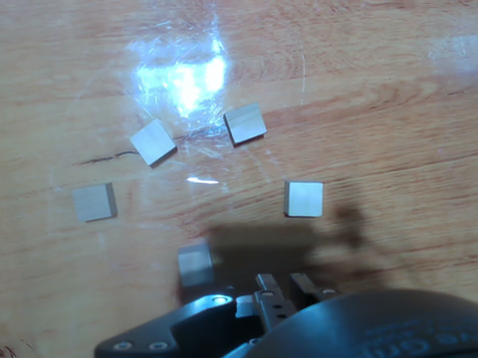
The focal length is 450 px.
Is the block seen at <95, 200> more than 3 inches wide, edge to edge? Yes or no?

no

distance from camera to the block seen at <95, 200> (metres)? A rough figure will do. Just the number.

0.39

